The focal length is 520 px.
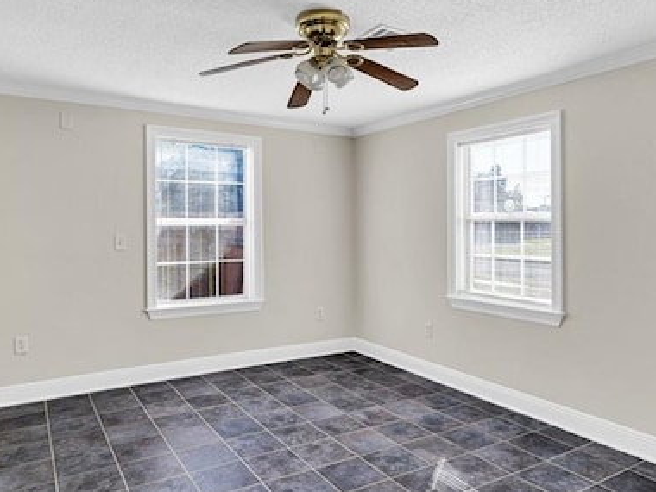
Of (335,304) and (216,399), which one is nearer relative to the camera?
(216,399)

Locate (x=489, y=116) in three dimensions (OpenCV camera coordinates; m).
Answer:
(1.26, -1.00, 3.98)

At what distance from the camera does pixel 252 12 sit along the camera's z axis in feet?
8.28

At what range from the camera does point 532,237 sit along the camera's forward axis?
374 cm

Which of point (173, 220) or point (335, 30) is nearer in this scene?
point (335, 30)

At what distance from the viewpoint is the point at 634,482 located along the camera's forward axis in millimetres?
2684

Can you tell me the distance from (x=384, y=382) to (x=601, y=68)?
9.44 ft

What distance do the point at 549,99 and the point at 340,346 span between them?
10.4ft

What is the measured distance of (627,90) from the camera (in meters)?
3.04

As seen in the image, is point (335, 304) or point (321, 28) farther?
point (335, 304)

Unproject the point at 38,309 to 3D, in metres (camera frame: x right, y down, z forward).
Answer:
(-2.20, 0.48, 4.05)

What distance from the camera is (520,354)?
3.75 m

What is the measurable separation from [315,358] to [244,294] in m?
0.97

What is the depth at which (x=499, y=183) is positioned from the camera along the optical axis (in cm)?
402

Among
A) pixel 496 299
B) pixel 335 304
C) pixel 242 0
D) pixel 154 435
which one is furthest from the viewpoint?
pixel 335 304

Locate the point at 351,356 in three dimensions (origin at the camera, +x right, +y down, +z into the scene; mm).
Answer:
(244, 1121, 5326)

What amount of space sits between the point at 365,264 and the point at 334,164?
42.9 inches

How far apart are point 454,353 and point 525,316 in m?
0.82

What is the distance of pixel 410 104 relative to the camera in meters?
4.35

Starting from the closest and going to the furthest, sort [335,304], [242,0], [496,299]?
1. [242,0]
2. [496,299]
3. [335,304]

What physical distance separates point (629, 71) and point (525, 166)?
37.7 inches

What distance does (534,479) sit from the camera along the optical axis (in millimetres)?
2737

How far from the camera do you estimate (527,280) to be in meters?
3.79
